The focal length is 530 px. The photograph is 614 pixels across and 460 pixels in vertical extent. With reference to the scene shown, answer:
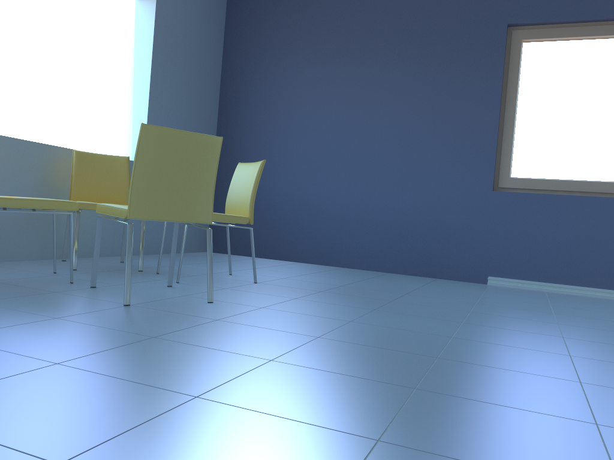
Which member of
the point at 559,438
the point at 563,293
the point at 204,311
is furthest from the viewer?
the point at 563,293

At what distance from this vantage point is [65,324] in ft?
5.42

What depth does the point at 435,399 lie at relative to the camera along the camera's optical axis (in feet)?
3.98

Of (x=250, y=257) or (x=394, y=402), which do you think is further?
(x=250, y=257)

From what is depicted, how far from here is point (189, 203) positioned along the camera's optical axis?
218cm

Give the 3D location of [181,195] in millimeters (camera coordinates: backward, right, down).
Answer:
(-2159, -510, -140)

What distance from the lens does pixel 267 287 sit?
9.39 ft

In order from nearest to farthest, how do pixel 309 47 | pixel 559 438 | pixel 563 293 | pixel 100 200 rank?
pixel 559 438 < pixel 100 200 < pixel 563 293 < pixel 309 47

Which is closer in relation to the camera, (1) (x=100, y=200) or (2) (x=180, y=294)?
(2) (x=180, y=294)

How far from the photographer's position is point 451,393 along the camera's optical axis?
127cm

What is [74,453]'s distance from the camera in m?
0.82

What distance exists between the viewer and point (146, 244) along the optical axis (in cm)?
417

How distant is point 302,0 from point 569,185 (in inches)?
106

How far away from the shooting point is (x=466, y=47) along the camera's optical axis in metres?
4.12

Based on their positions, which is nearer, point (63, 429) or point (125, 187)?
point (63, 429)

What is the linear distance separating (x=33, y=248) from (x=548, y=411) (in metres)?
3.00

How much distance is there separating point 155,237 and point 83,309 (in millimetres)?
2430

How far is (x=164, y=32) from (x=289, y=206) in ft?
5.68

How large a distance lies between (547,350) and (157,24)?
3592 mm

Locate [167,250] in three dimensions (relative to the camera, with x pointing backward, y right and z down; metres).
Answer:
(-4.43, -1.16, 0.17)

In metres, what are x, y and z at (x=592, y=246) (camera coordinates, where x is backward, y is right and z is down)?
(-3.78, 2.03, 0.12)

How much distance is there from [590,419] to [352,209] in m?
3.35

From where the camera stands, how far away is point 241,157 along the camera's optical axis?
15.9ft
